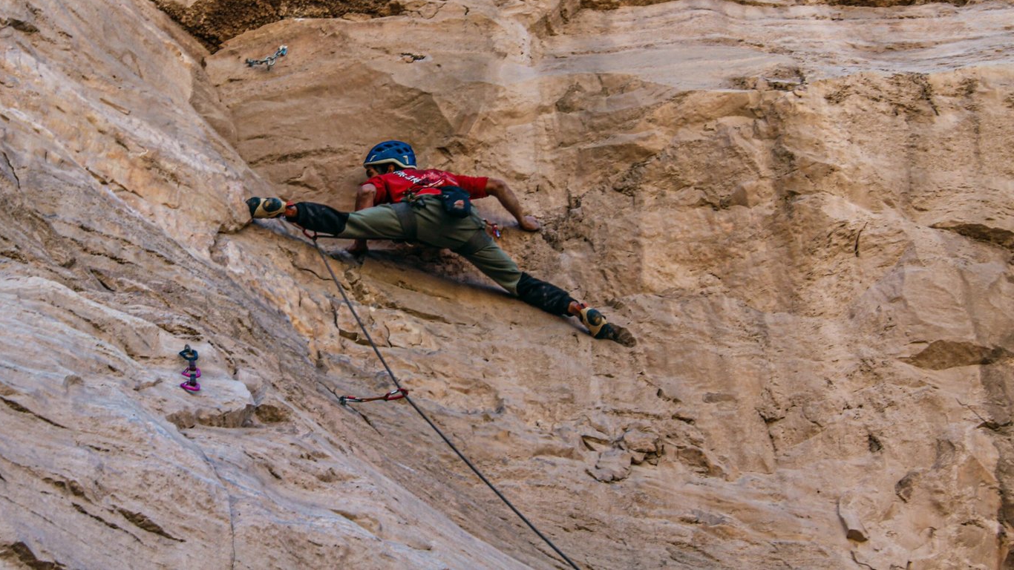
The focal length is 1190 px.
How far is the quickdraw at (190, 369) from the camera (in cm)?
436.1
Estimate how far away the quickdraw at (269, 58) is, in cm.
858.6
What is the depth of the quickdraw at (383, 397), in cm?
584.4
